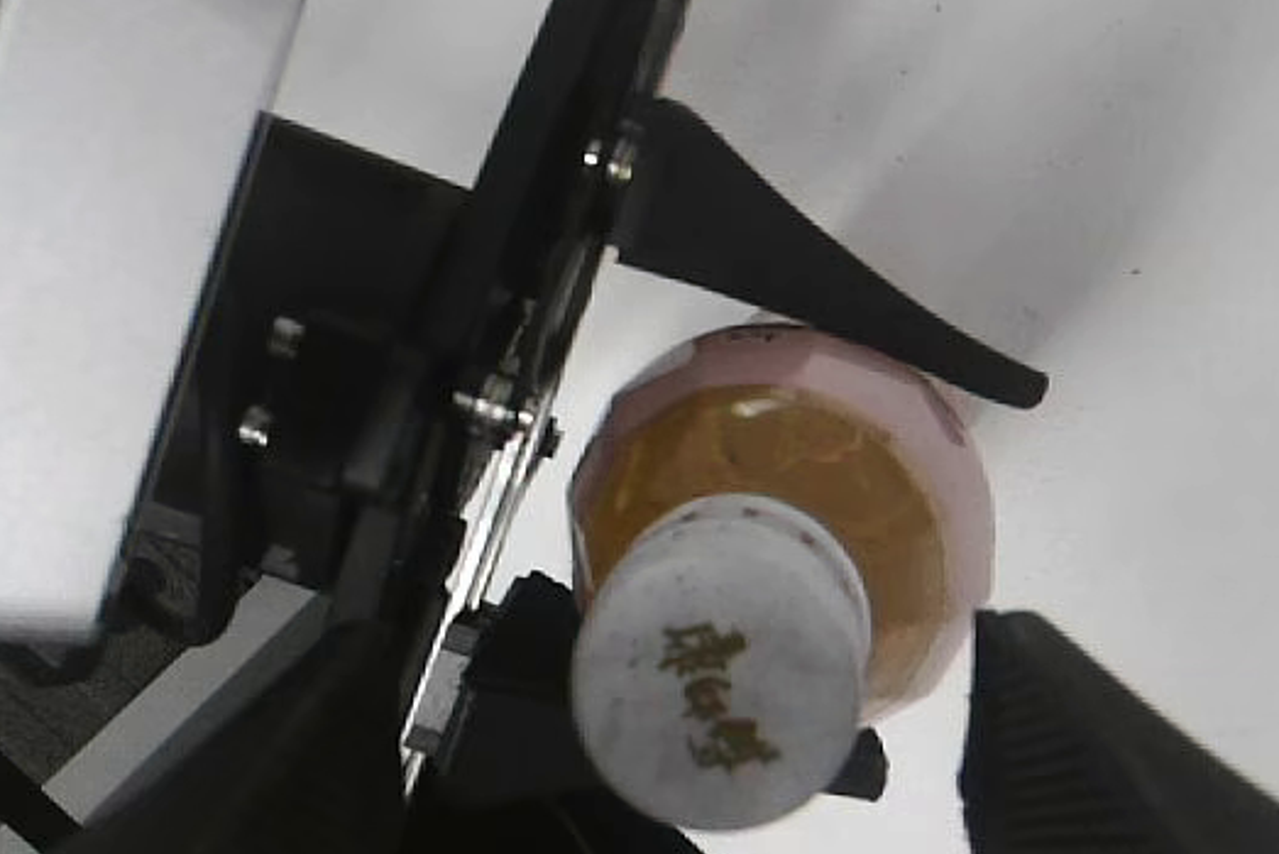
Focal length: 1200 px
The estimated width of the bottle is 6 centimetres.
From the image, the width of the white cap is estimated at 3 centimetres.
